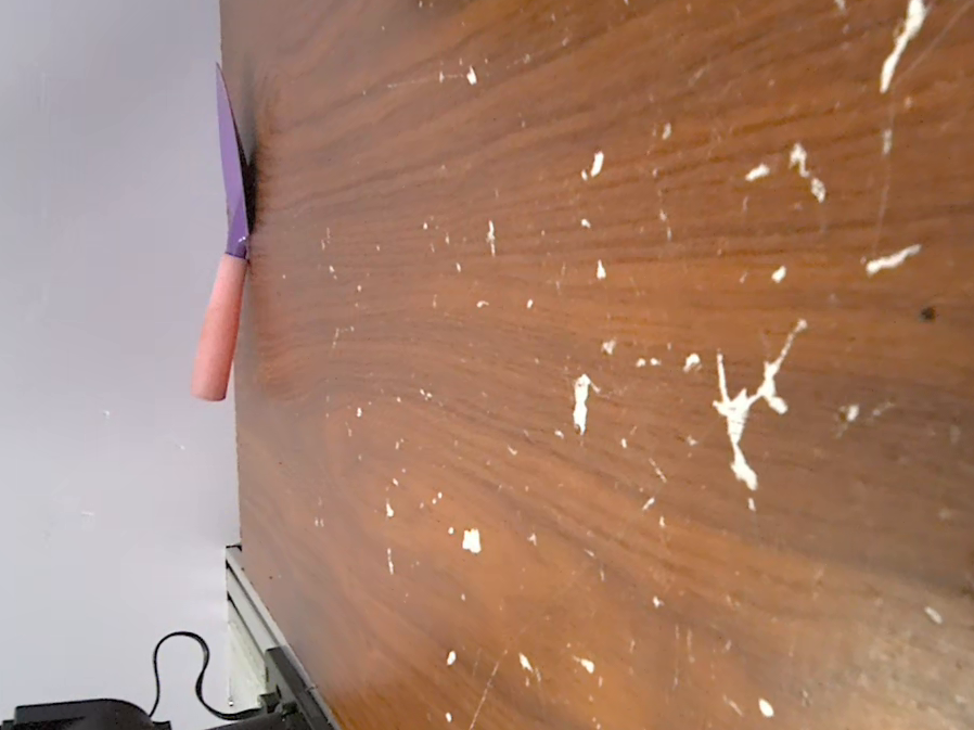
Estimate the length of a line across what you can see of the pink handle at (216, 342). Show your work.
Real size ≈ 10.1 cm
Edges: (206, 400), (233, 257)
Size in the image = sqrt((233 - 206)^2 + (400 - 257)^2) = 146 px
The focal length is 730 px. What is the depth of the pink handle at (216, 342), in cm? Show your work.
Distance from the camera = focal length * real size / size in the image = 730 * 10.1 / 146 = 50.5 cm
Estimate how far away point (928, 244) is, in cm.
11.3
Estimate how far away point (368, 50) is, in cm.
30.2
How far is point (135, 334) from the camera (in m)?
0.633
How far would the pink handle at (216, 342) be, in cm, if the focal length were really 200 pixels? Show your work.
Distance from the camera = focal length * real size / size in the image = 200 * 10.1 / 146 = 13.8 cm
